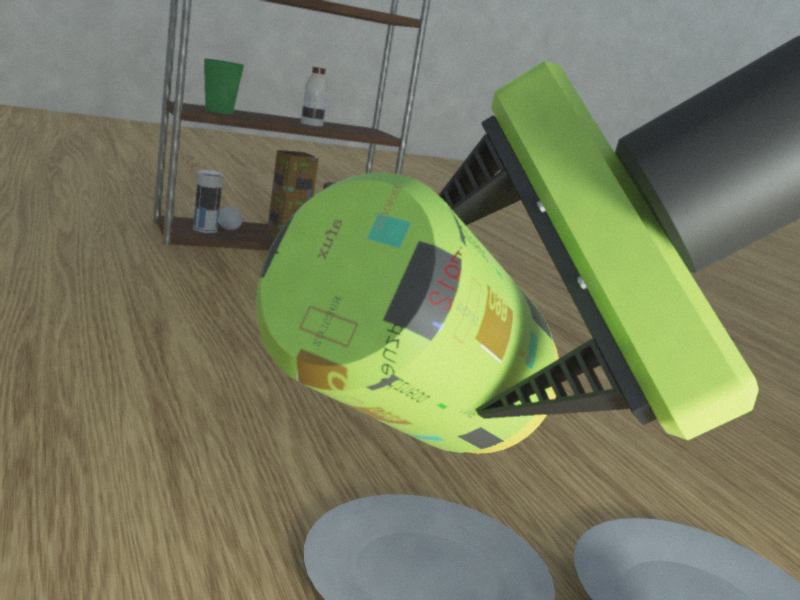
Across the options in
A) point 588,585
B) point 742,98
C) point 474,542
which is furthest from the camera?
point 474,542

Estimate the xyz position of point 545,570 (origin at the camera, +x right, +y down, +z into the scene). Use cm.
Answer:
(14.0, 26.0, 77.5)

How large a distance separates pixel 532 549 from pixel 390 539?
0.467ft

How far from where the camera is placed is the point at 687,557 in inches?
33.82

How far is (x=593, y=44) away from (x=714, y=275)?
2270 millimetres

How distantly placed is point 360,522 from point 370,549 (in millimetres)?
36

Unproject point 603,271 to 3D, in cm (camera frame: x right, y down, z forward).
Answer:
(6.7, -0.9, 26.5)

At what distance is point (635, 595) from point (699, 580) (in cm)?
8.9

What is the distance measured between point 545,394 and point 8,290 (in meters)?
1.229

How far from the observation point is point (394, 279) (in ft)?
0.785

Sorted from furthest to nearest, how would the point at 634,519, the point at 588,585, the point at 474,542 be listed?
the point at 634,519 → the point at 474,542 → the point at 588,585

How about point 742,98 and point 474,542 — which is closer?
point 742,98

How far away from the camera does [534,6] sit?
4.061m

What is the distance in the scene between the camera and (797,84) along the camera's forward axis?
0.243 metres

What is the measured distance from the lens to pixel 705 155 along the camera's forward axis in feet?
0.817

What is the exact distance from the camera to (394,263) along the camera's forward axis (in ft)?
0.791

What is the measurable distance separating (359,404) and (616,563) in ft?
2.155

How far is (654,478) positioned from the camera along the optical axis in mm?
1041

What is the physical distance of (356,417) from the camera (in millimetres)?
1066

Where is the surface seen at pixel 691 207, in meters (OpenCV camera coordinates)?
(0.091, -0.029, 0.251)

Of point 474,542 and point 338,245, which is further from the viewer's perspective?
point 474,542

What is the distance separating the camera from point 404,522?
0.831 metres

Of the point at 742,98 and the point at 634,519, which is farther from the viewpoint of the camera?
the point at 634,519
